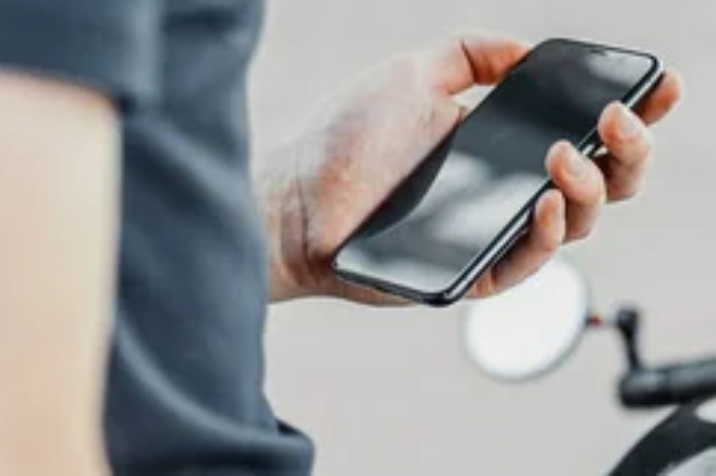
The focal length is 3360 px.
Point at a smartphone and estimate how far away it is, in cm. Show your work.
Pixel: (492, 172)
Edge pixels: (374, 288), (622, 48)
Apparent span = sqrt((622 - 374)^2 + (288 - 48)^2) = 345 px
True span ≈ 14.1 cm
Depth = focal length * true span / apparent span = 3360 * 14.1 / 345 = 137.3 cm
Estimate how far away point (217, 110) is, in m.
1.009
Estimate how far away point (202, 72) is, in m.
1.000
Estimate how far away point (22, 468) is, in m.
0.913
